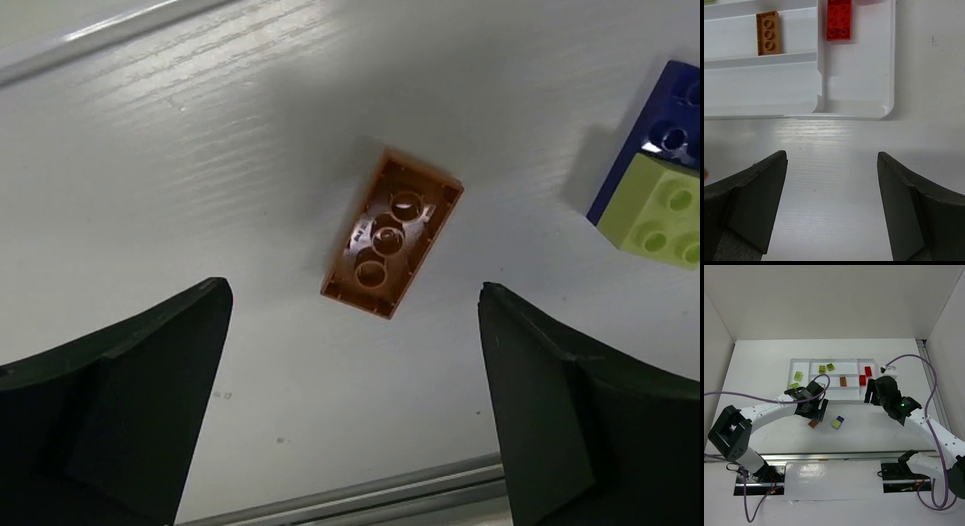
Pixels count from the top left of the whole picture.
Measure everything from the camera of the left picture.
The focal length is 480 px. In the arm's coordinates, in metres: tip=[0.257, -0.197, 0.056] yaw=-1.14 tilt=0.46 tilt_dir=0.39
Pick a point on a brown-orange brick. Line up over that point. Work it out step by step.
Brown-orange brick: at (393, 234)
Spot straight below the gripper: (350, 238)
Error right in the picture ≈ 0.017 m
Error up in the picture ≈ 0.000 m
Picture right, in the arm's axes = (cos(yaw), sin(yaw)) = (cos(-1.14), sin(-1.14)) = (0.418, -0.909)
Picture up, in the arm's axes = (-sin(yaw), cos(yaw)) = (0.909, 0.418)
Move = error right · picture right + error up · picture up = 0.017 · (0.418, -0.909) + 0.000 · (0.909, 0.418) = (0.007, -0.015) m
Target = tip + move = (0.257, -0.197) + (0.007, -0.015) = (0.264, -0.212) m
Distance to move = √(0.007² + (-0.015)²) = 0.017 m
Lined up already (within 0.02 m)? 0.017 < 0.02, so yes
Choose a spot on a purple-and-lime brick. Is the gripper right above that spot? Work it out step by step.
Purple-and-lime brick: at (673, 167)
Spot straight below the gripper: (350, 238)
Error right in the picture ≈ 0.112 m
Error up in the picture ≈ 0.031 m
Picture right, in the arm's axes = (cos(yaw), sin(yaw)) = (cos(-1.14), sin(-1.14)) = (0.418, -0.909)
Picture up, in the arm's axes = (-sin(yaw), cos(yaw)) = (0.909, 0.418)
Move = error right · picture right + error up · picture up = 0.112 · (0.418, -0.909) + 0.031 · (0.909, 0.418) = (0.075, -0.089) m
Target = tip + move = (0.257, -0.197) + (0.075, -0.089) = (0.332, -0.286) m
Distance to move = √(0.075² + (-0.089)²) = 0.116 m
Lined up (within 0.02 m)? 0.116 ≥ 0.02, so no
